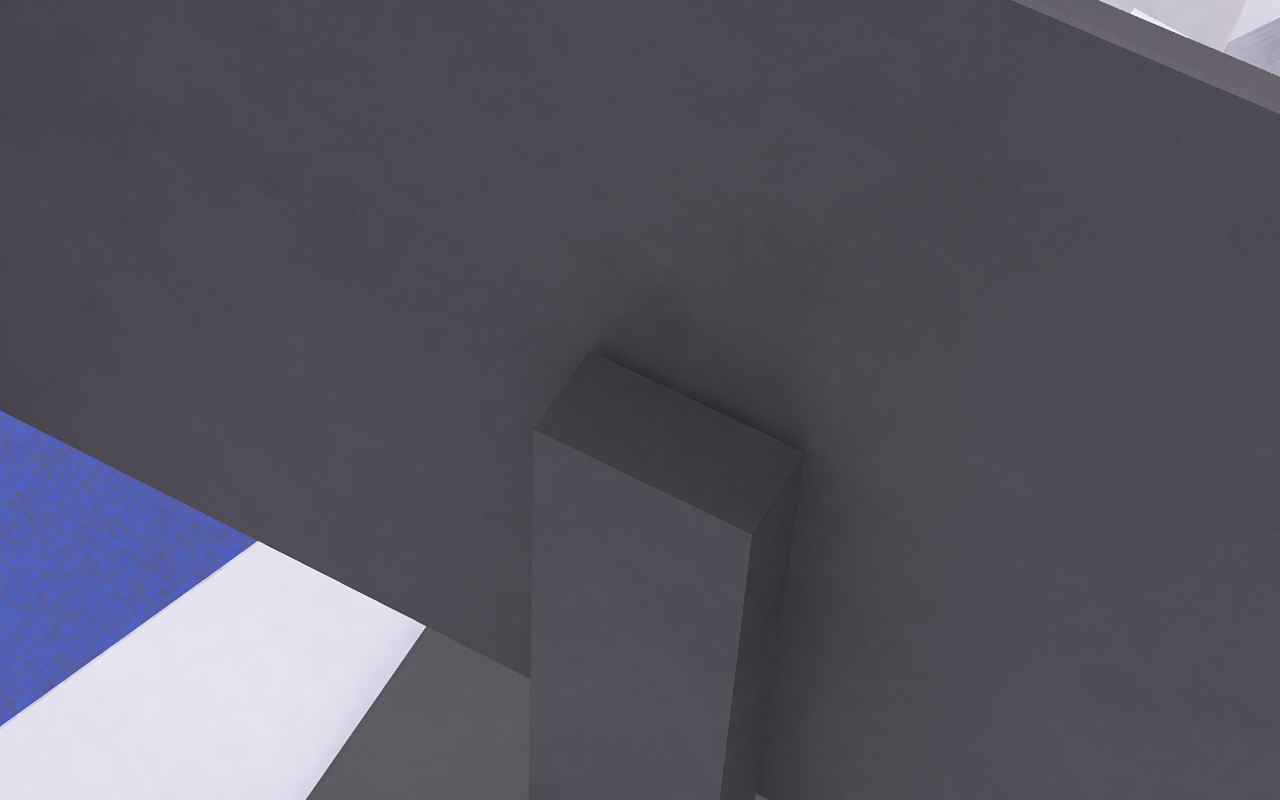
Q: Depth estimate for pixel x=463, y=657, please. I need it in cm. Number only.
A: 96.7
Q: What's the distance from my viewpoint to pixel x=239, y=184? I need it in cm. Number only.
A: 73.0
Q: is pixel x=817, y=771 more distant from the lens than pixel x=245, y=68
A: Yes
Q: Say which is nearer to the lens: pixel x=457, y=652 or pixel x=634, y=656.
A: pixel x=634, y=656
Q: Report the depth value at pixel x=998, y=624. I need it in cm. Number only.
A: 70.4
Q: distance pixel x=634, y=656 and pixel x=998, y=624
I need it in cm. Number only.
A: 9.3
